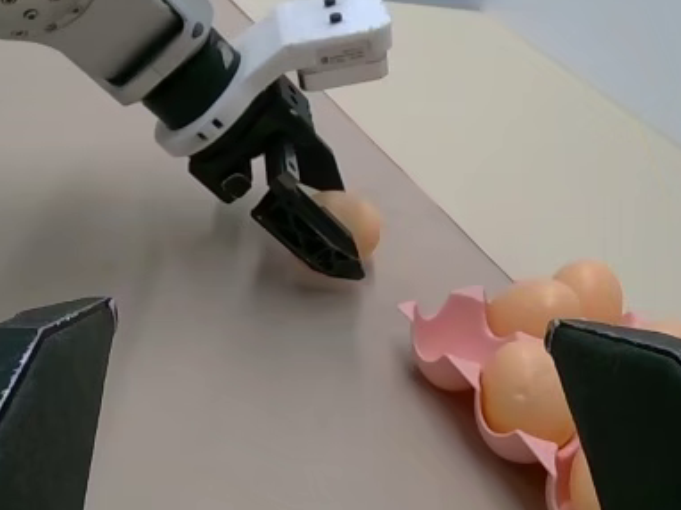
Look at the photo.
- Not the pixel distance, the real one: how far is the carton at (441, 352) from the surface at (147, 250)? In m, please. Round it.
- 0.15 m
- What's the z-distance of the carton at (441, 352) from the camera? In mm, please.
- 335 mm
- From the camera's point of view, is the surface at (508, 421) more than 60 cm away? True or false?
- False
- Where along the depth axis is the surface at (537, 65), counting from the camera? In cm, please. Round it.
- 84 cm
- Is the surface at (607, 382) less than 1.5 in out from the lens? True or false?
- False
